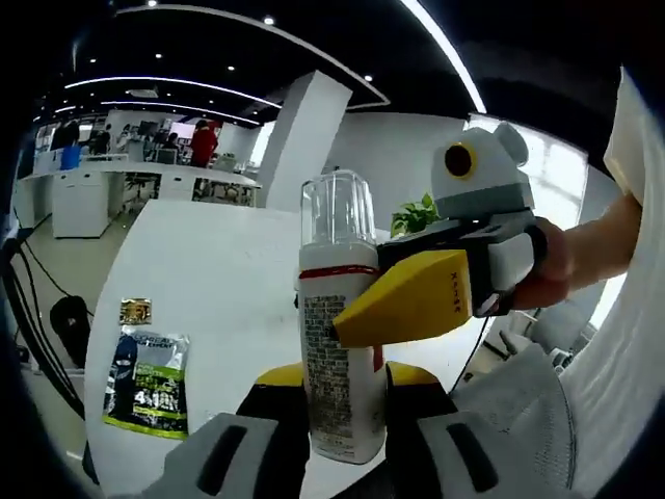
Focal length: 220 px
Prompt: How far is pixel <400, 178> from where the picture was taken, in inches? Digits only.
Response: 110.4

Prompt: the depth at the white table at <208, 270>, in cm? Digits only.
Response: 42.0

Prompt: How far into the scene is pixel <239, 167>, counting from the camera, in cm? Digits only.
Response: 429.5

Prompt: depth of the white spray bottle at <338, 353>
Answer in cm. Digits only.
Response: 7.5

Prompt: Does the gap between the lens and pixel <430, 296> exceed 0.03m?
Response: Yep.

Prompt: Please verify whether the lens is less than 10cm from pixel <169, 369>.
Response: Nope.

